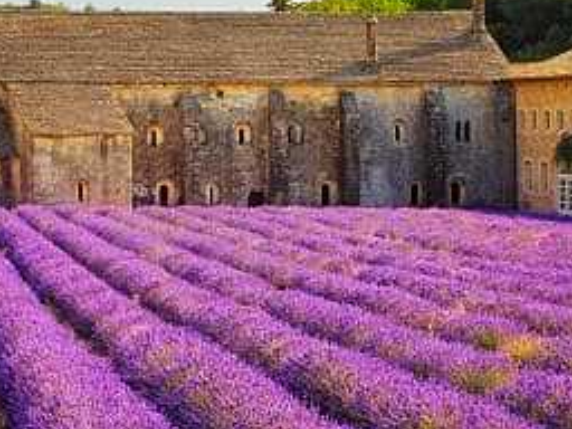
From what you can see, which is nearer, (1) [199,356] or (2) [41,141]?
(1) [199,356]

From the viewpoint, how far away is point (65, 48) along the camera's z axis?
46.5 metres

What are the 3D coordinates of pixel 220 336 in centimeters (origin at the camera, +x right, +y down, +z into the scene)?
(-67, 122, 1396)

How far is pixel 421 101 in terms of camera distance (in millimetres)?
48393

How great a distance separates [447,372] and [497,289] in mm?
6882

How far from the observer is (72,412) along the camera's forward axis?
932 centimetres

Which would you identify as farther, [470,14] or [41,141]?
[470,14]

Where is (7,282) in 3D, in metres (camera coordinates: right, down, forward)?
(-3.63, 0.89, 18.01)

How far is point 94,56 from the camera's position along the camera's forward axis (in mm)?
46389

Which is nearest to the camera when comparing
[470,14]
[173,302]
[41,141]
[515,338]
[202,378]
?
[202,378]

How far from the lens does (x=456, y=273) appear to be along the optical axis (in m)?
19.9

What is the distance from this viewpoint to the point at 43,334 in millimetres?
13210

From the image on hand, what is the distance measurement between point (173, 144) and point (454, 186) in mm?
9927

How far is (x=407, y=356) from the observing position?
12.2 meters

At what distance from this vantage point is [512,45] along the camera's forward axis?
7901 centimetres

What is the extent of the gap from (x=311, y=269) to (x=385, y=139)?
91.3ft

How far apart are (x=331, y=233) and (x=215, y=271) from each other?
903cm

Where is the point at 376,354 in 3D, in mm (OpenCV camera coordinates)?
(823, 1277, 12839)

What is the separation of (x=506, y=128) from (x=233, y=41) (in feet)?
33.0

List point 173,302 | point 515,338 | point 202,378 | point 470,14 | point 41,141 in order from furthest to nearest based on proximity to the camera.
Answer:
1. point 470,14
2. point 41,141
3. point 173,302
4. point 515,338
5. point 202,378

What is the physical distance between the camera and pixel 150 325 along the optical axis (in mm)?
14086

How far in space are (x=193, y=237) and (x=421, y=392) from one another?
16.6 m

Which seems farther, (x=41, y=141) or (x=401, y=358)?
(x=41, y=141)
